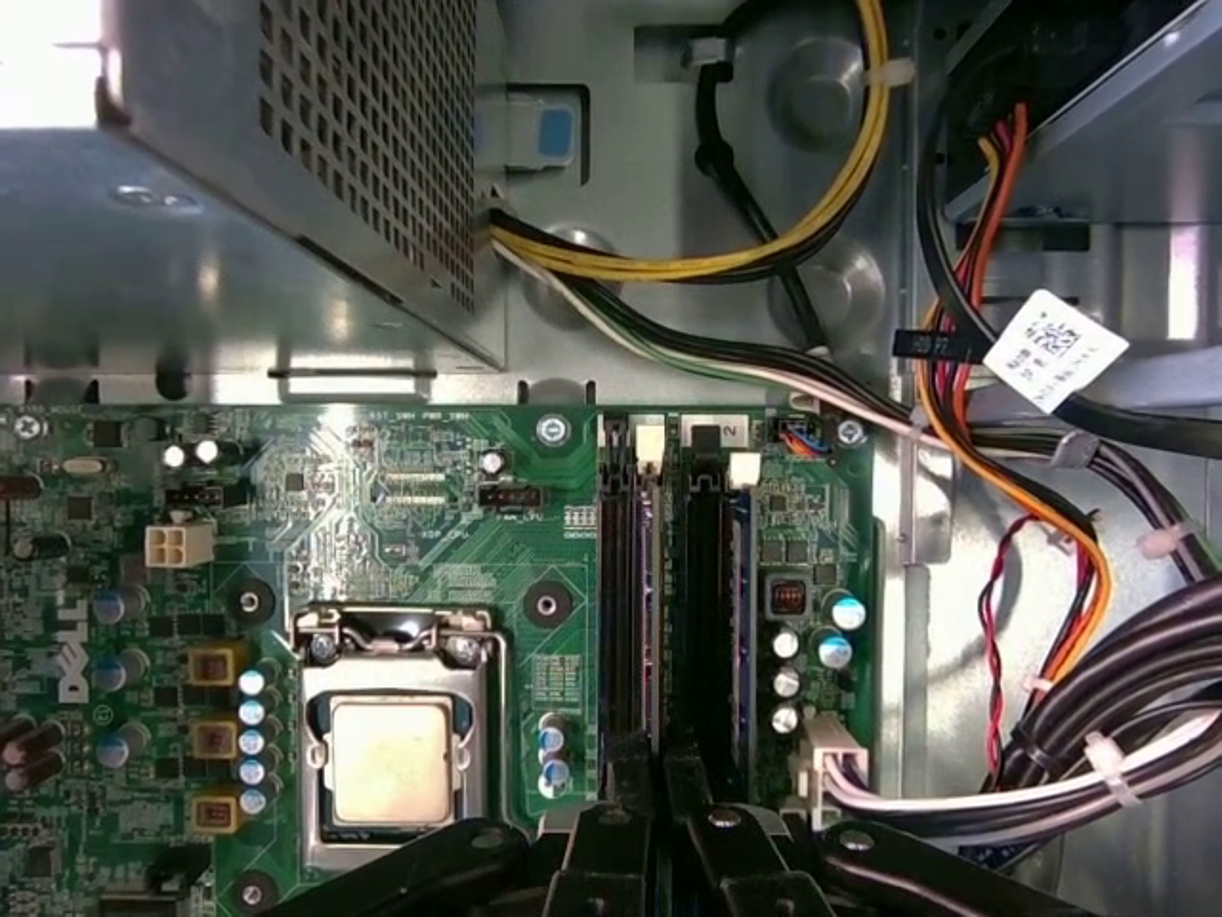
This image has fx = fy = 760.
<question>Ignore everything else; how wide is the processor socket seen at (388, 774)? Give it in inches. Tell me briefly.</question>
<answer>The span of the processor socket seen at (388, 774) from edge to edge is 1.2 inches.</answer>
<question>what is distance of the processor socket seen at (388, 774) to the camera
Give it in inches. Tell me briefly.</question>
<answer>From the lens, the processor socket seen at (388, 774) is about 7.2 inches away.</answer>
